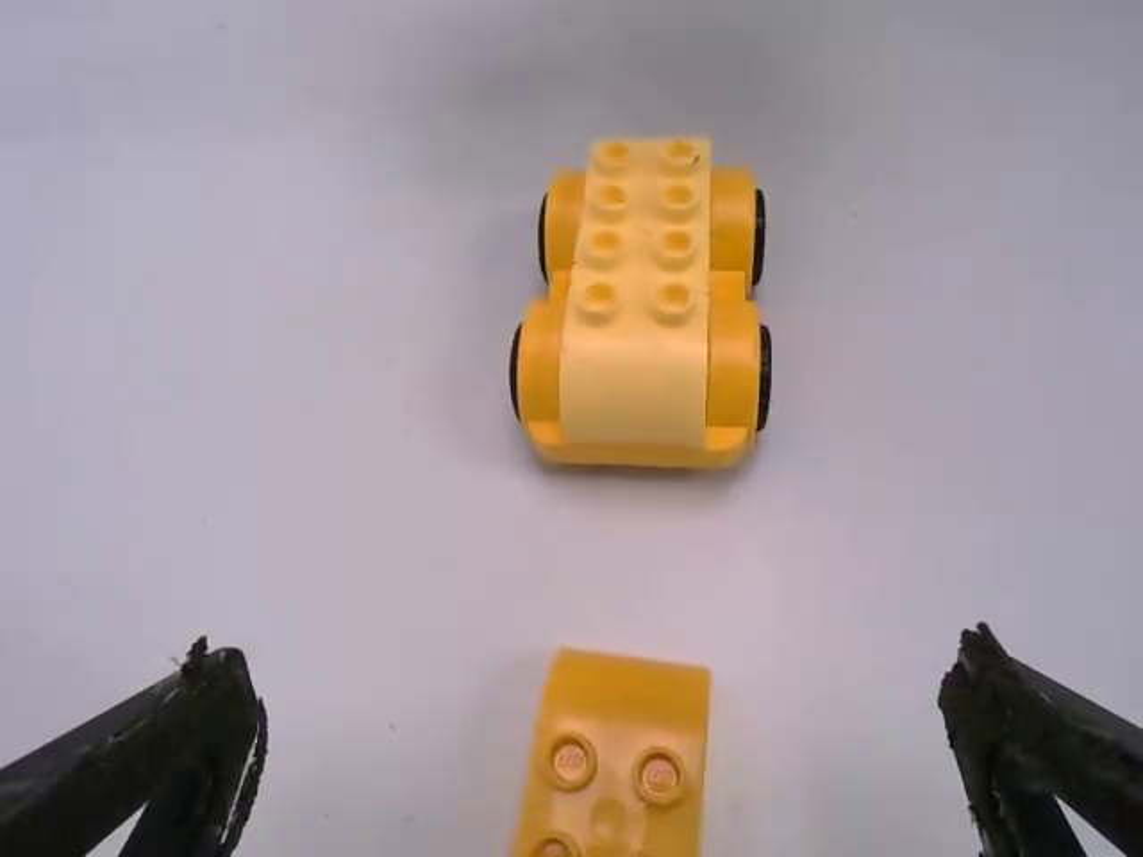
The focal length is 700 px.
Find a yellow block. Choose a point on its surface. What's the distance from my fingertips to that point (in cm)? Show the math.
Where the fingertips would meet: pixel (590, 688), depth: about 9.5 cm
Yellow block: pixel (633, 347), depth: about 15.0 cm
Ahead = object depth - fingertip depth = 15.0 - 9.5 = 5.5 cm
Right of the fingertips: about 0.9 cm
Down from the fingertips: about -5.3 cm
Straight-line distance = sqrt(ahead^2 + right^2 + down^2) = sqrt(5.5^2 + 0.9^2 + (-5.3)^2) = 7.7 cm
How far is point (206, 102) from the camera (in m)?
0.284
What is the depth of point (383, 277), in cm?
22.2
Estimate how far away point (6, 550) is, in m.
0.184
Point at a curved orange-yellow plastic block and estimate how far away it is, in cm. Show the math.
Location: (617, 763)
Edge pixels: (531, 752), (704, 763)
Size in pixels = sqrt((704 - 531)^2 + (763 - 752)^2) = 173 px
Real size: about 3.1 cm
Distance = focal length * real size / size in pixels = 700 * 3.1 / 173 = 12.5 cm
